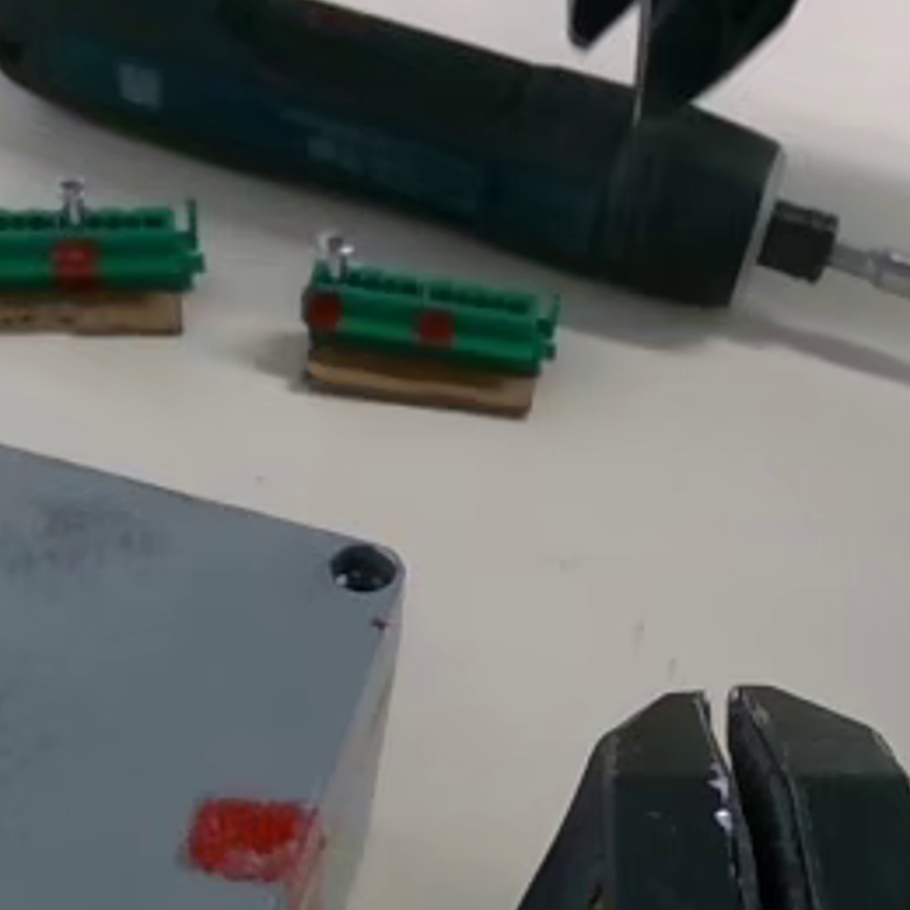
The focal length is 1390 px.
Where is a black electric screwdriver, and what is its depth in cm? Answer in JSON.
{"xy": [211, 61], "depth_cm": 28.2}
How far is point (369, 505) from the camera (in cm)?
24.8
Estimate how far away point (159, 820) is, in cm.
13.8
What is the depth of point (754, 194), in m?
0.278
